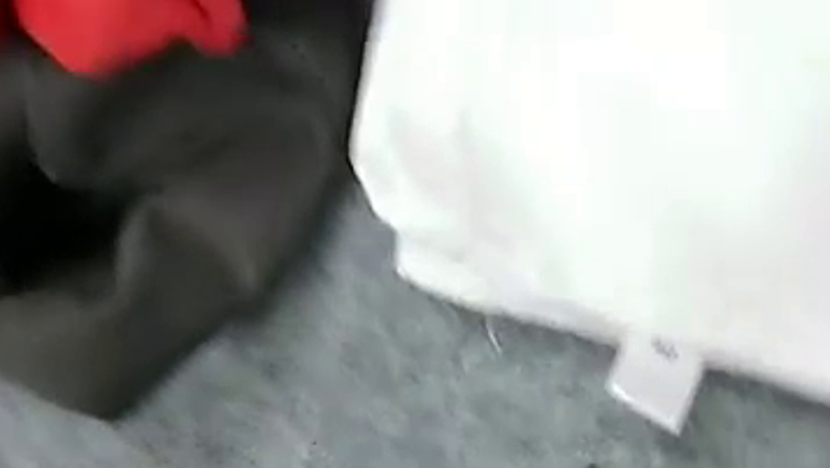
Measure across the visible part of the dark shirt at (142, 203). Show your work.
Physical span ≈ 5.1 cm
Endpoints: (64, 70), (217, 331)
Apparent span = √((217 - 64)² + (331 - 70)²) = 303 px
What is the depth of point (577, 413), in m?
0.21
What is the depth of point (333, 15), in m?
0.20
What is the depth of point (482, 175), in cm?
20.9
